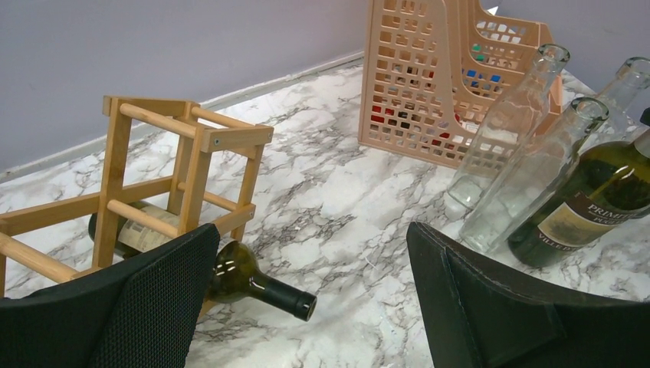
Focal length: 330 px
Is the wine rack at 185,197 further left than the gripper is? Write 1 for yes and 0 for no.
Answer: 1
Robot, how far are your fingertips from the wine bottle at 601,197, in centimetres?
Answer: 32.7 cm
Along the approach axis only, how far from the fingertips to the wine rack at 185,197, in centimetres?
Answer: 11.5 cm
